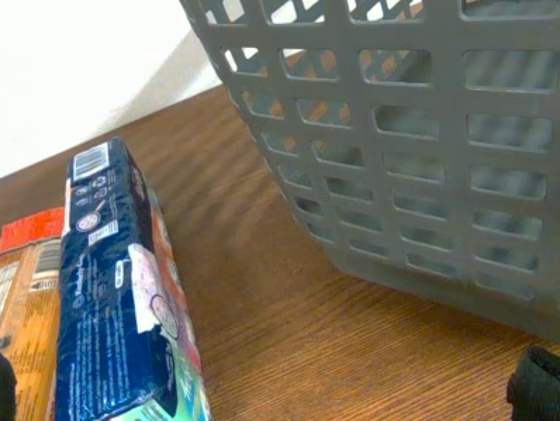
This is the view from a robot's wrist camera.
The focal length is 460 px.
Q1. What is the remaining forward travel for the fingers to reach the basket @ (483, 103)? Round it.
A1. Looks like 7 cm.

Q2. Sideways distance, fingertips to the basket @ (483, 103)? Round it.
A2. Should be 6 cm right.

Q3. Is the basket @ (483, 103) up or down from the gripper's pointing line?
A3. You'd move up.

